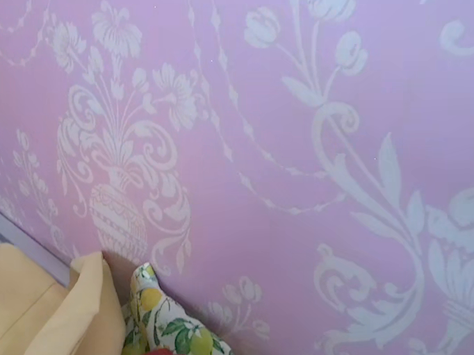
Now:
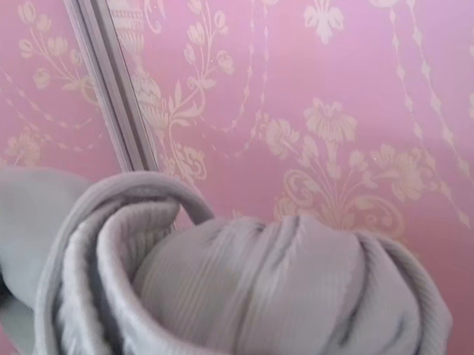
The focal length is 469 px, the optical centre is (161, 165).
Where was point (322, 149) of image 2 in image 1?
[107, 64]
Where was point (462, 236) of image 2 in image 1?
[224, 171]
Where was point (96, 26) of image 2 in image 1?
out of view
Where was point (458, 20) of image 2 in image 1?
out of view
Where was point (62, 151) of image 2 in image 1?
out of view
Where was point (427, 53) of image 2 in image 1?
out of view
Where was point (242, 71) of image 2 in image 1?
out of view
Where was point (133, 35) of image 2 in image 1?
out of view
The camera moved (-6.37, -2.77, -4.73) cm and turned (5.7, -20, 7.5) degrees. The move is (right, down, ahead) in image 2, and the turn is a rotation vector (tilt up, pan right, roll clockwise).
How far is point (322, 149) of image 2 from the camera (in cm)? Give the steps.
Same point in image 1: (107, 64)
Lens distortion: small, but non-square pixels can throw off triangulation
Depth by eye ≈ 42.6 cm
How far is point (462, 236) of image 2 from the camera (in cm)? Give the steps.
Same point in image 1: (224, 171)
Lens distortion: small
Corrected for the turn = (224, 171) rotated by (-5.7, 20, -7.5) degrees = (411, 201)
Shift in x = 411 − 462 = -51 px
Pixels from centre = 411 − 161 = 250 px
Depth = (focal length × move right − pixels from centre × move ahead) / shift = (469 × (-6.37) − 250 × (-4.73)) / (-51) = (-2987.53 − (-1182.5)) / (-51) = -1805.03 / (-51) = 35.4 cm
